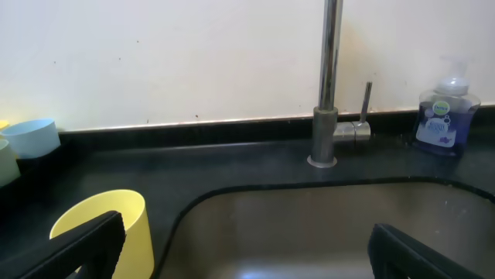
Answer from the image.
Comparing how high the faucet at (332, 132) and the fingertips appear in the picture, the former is higher.
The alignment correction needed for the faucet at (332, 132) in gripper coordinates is 129 millimeters to the right and 99 millimeters down.
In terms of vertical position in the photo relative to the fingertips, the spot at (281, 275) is further down.
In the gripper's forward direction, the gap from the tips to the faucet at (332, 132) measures 283 millimeters.
